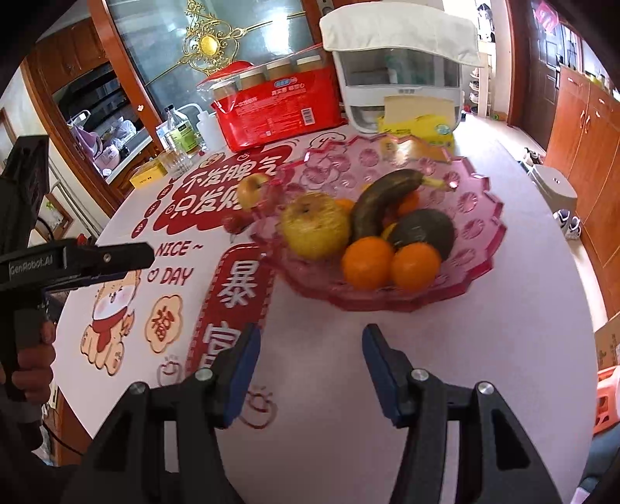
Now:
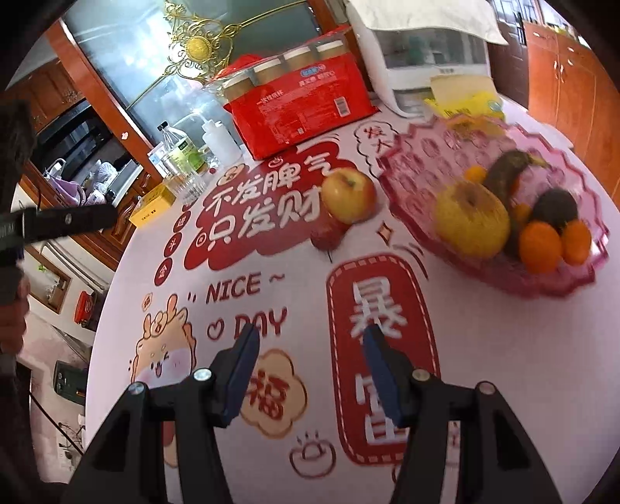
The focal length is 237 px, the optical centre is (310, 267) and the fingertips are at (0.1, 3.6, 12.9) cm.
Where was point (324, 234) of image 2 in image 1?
[227, 222]
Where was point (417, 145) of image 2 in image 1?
[326, 159]
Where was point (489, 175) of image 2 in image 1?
[365, 191]
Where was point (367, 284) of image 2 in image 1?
[244, 263]
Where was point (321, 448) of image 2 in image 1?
[175, 368]
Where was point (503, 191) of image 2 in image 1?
[369, 206]
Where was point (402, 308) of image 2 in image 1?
[256, 286]
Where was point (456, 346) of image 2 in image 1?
[279, 325]
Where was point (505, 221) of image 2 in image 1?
[329, 231]
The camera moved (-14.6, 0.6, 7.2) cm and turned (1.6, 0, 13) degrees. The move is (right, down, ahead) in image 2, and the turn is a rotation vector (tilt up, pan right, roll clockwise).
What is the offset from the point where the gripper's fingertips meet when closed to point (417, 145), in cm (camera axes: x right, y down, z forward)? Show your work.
Same point in image 1: (326, 159)
Lens distortion: too large to triangulate
Estimated depth ≈ 24.7 cm
Right of the camera ≈ 13.4 cm
Down from the camera ≈ -15.3 cm
From the fingertips = (right, down, depth) - fingertips = (13.4, -15.3, 24.7) - (0.1, 3.6, 12.9) = (13.3, -18.9, 11.8) cm
If I closed now, would that point be between the fingertips? no
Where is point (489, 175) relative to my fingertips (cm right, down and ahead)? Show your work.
Same point in image 1: (365, 191)
Lens distortion: too large to triangulate
Estimated depth ≈ 18.4 cm
Right of the camera ≈ 18.8 cm
Down from the camera ≈ -9.7 cm
From the fingertips = (right, down, depth) - fingertips = (18.8, -9.7, 18.4) - (0.1, 3.6, 12.9) = (18.7, -13.3, 5.5) cm
If I closed now, would that point be between the fingertips? no
